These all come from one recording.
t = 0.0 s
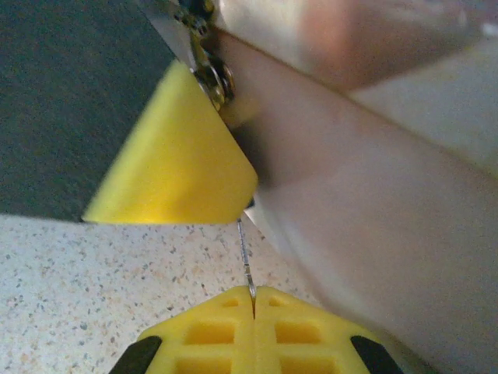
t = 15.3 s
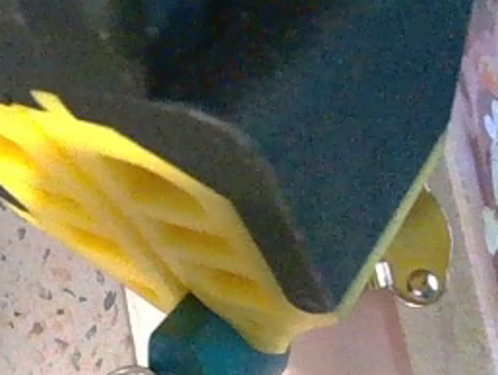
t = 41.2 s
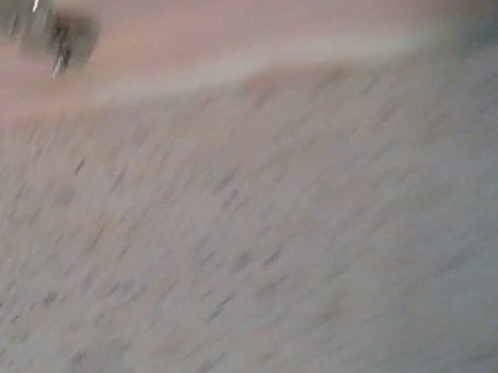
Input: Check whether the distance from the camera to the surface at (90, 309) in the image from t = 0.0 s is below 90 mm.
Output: no
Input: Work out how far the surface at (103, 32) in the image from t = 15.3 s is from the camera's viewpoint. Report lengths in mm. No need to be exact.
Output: From where the picture was taken, the surface at (103, 32) in the image from t = 15.3 s is about 49 mm away.
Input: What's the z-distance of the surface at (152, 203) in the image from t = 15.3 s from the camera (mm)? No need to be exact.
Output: Measured from the camera, the surface at (152, 203) in the image from t = 15.3 s is 71 mm away.
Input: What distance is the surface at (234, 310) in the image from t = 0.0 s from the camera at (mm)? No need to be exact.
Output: The surface at (234, 310) in the image from t = 0.0 s is at a depth of 75 mm.
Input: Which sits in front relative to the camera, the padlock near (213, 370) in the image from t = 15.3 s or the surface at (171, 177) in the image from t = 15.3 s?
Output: Between the padlock near (213, 370) in the image from t = 15.3 s and the surface at (171, 177) in the image from t = 15.3 s, the one closer to the camera is the surface at (171, 177) in the image from t = 15.3 s.
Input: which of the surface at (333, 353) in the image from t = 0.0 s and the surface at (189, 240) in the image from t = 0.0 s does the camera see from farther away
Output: Between the surface at (189, 240) in the image from t = 0.0 s and the surface at (333, 353) in the image from t = 0.0 s, the one that lies farther from the camera is the surface at (189, 240) in the image from t = 0.0 s.
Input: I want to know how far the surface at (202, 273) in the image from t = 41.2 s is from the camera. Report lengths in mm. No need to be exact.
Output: The surface at (202, 273) in the image from t = 41.2 s appears at a camera distance of 206 mm.
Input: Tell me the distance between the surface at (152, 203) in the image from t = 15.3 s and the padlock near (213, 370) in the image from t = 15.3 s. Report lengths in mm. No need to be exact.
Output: In the real scene, the surface at (152, 203) in the image from t = 15.3 s and the padlock near (213, 370) in the image from t = 15.3 s are separated by 36 mm, point to point.
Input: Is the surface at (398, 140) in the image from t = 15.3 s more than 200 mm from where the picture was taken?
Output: no
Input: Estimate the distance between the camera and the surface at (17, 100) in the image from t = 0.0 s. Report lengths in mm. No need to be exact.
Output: Along the camera's viewing axis, the surface at (17, 100) in the image from t = 0.0 s is 50 mm out.
